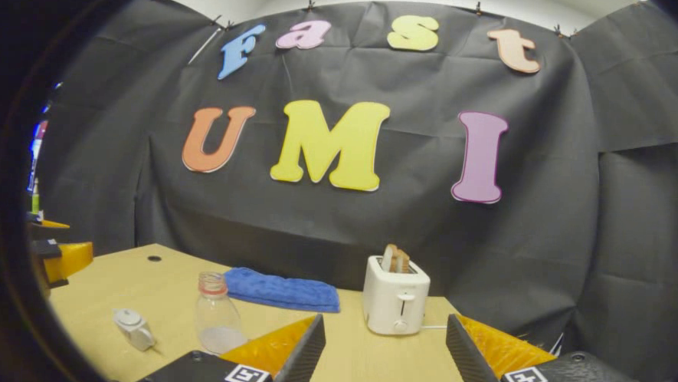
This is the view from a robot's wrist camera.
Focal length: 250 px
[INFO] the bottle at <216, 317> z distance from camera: 0.206 m.
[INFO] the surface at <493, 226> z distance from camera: 0.607 m.
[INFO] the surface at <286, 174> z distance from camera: 0.808 m.
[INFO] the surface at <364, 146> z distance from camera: 0.747 m.
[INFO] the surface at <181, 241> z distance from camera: 0.908 m.
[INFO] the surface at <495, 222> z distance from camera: 0.604 m.
